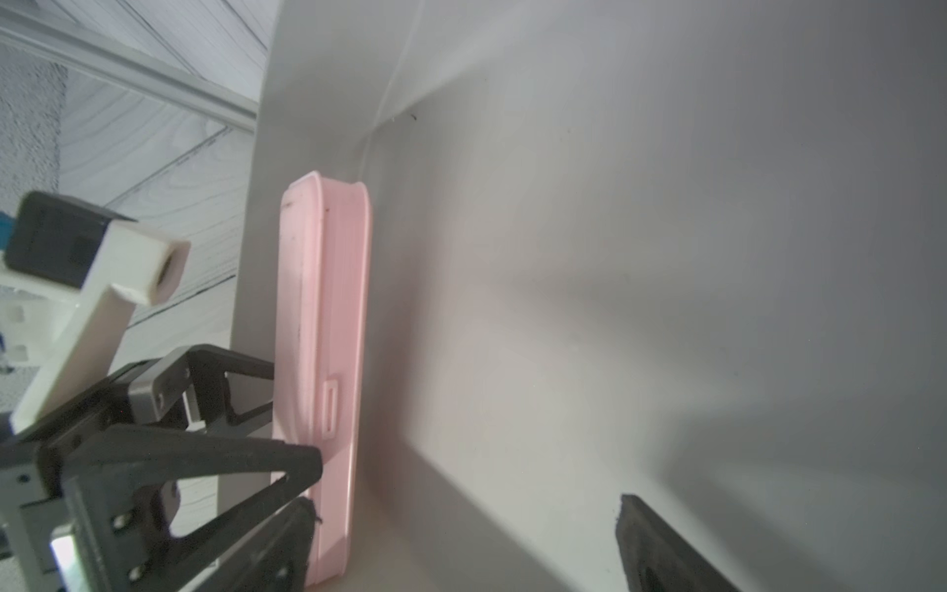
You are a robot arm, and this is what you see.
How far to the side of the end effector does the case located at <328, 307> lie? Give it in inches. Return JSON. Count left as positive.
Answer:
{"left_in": 2.4}
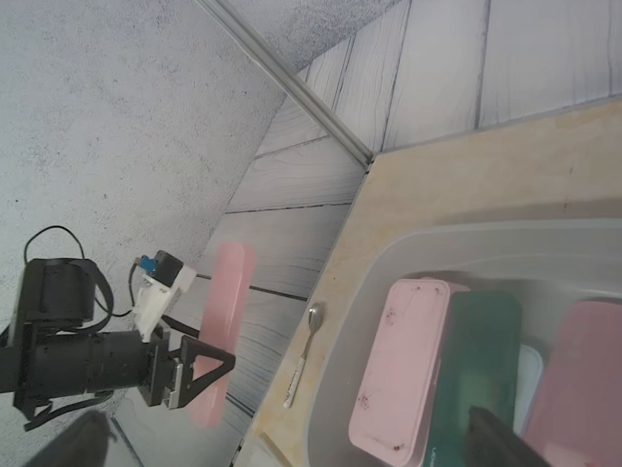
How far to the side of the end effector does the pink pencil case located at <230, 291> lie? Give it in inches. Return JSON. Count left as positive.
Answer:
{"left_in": 3.1}
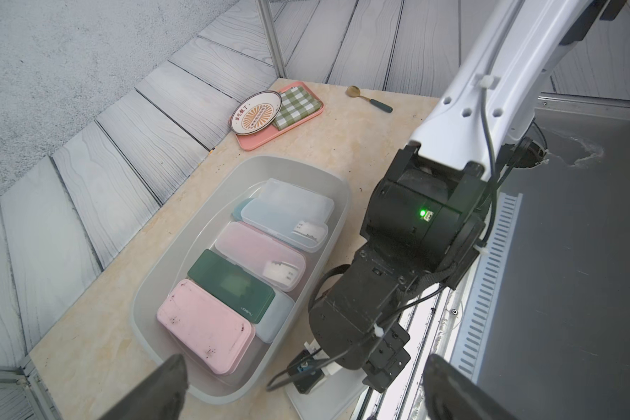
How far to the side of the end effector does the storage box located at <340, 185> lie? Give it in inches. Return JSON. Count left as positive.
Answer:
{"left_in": -3.8}
